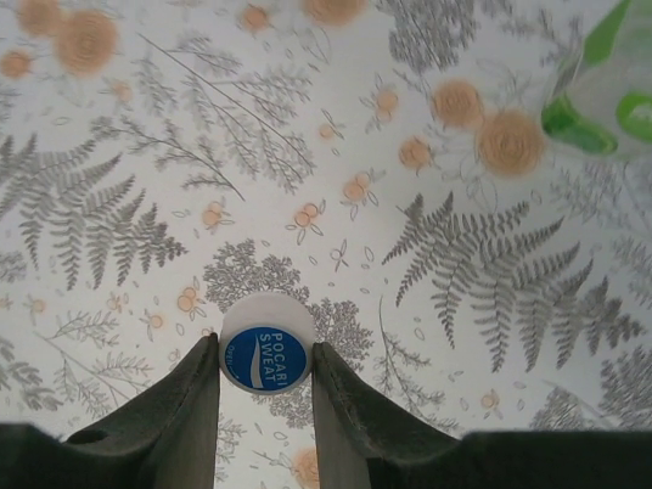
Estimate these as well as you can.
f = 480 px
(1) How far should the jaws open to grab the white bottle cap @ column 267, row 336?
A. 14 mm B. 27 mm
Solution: B
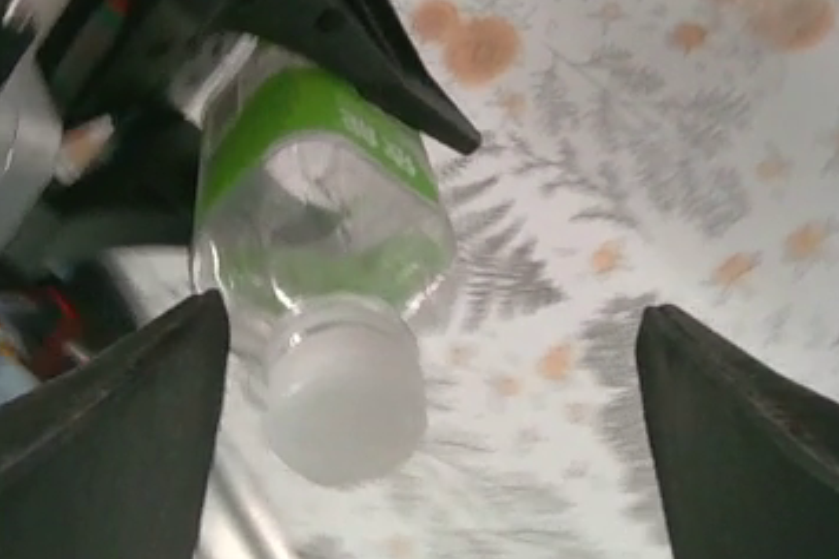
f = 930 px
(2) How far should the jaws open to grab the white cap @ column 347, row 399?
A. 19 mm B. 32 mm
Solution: B
